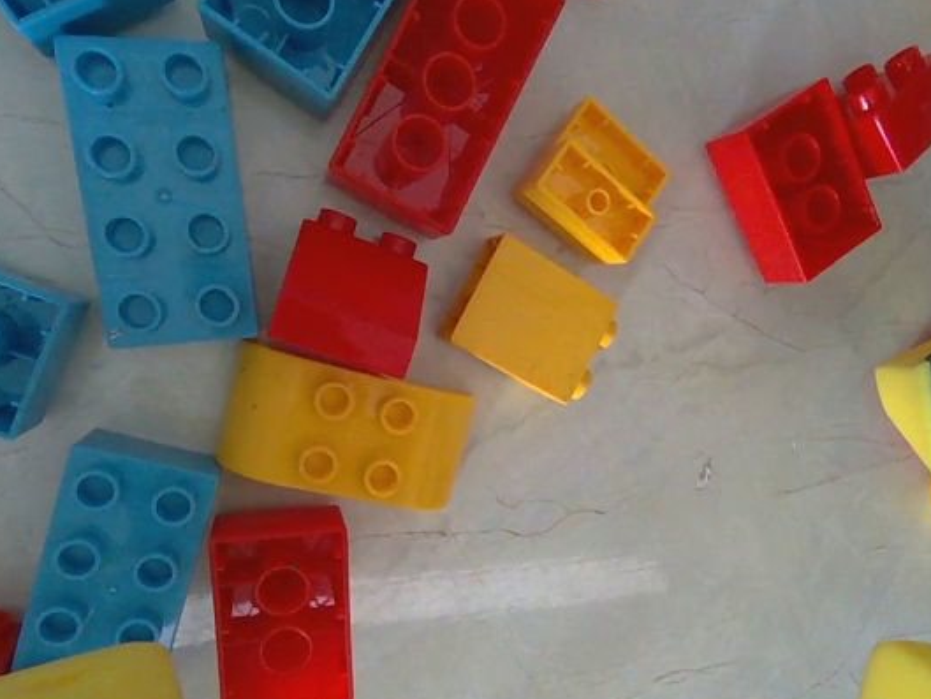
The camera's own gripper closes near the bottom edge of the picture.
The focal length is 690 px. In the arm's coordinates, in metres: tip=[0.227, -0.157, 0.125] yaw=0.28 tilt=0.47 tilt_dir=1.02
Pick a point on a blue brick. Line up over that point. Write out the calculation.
Blue brick: at (146, 99)
Going straight down, the gripper lands at: (393, 511)
Gap right in the image ~ -0.049 m
Gap up in the image ~ 0.094 m
Image right, in the arm's axes = (cos(yaw), sin(yaw)) = (cos(0.28), sin(0.28)) = (0.961, 0.276)
Image up, in the arm's axes = (-sin(yaw), cos(yaw)) = (-0.276, 0.961)
Move = gap right * image right + gap up * image up = -0.049 * (0.961, 0.276) + 0.094 * (-0.276, 0.961) = (-0.073, 0.077) m
Goal = tip + move = (0.227, -0.157) + (-0.073, 0.077) = (0.154, -0.080) m
Length of the move = sqrt((-0.073)**2 + 0.077**2) = 0.106 m
Already lined up (within 0.02 m)? 0.106 >= 0.02, so no
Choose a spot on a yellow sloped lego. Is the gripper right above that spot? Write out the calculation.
Yellow sloped lego: at (310, 425)
Going straight down, the gripper lands at: (393, 511)
Gap right in the image ~ -0.019 m
Gap up in the image ~ 0.023 m
Image right, in the arm's axes = (cos(yaw), sin(yaw)) = (cos(0.28), sin(0.28)) = (0.961, 0.276)
Image up, in the arm's axes = (-sin(yaw), cos(yaw)) = (-0.276, 0.961)
Move = gap right * image right + gap up * image up = -0.019 * (0.961, 0.276) + 0.023 * (-0.276, 0.961) = (-0.025, 0.017) m
Goal = tip + move = (0.227, -0.157) + (-0.025, 0.017) = (0.202, -0.140) m
Length of the move = sqrt((-0.025)**2 + 0.017**2) = 0.030 m
Lined up (within 0.02 m)? 0.030 >= 0.02, so no
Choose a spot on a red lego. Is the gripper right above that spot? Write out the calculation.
Red lego: at (280, 560)
Going straight down, the gripper lands at: (393, 511)
Gap right in the image ~ -0.028 m
Gap up in the image ~ -0.010 m
Image right, in the arm's axes = (cos(yaw), sin(yaw)) = (cos(0.28), sin(0.28)) = (0.961, 0.276)
Image up, in the arm's axes = (-sin(yaw), cos(yaw)) = (-0.276, 0.961)
Move = gap right * image right + gap up * image up = -0.028 * (0.961, 0.276) + (-0.010) * (-0.276, 0.961) = (-0.024, -0.017) m
Goal = tip + move = (0.227, -0.157) + (-0.024, -0.017) = (0.203, -0.174) m
Length of the move = sqrt((-0.024)**2 + (-0.017)**2) = 0.029 m
Lined up (within 0.02 m)? 0.029 >= 0.02, so no
